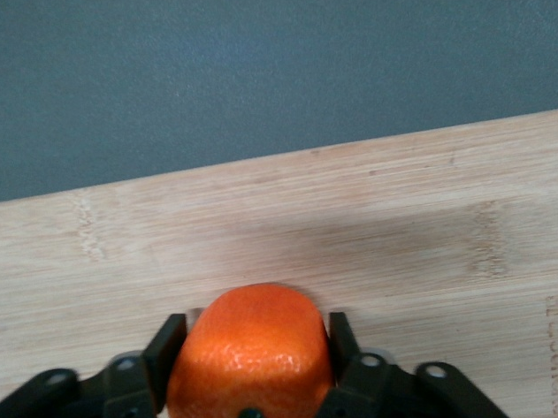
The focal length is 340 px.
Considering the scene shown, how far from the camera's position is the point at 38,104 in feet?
0.548

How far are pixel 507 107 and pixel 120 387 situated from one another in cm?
19.5

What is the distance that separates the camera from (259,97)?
164 millimetres

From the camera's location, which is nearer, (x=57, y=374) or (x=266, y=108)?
(x=57, y=374)

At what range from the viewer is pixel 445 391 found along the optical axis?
95 millimetres

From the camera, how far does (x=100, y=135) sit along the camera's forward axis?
169mm

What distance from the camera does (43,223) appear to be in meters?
0.162

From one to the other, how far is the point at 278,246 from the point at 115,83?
0.110 meters

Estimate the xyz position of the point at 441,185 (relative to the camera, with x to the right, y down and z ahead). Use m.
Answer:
(0.074, -0.011, 0.155)

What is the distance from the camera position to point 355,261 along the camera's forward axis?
0.525ft

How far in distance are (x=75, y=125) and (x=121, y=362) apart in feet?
0.388

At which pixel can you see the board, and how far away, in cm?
[366,219], 15.7 cm

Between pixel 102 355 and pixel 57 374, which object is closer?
pixel 57 374

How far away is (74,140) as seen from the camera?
0.555ft

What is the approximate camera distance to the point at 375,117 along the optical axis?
16.4cm

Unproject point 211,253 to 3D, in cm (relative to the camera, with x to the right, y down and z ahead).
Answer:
(-3.2, 2.1, 16.1)

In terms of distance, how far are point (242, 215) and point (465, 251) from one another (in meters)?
0.105
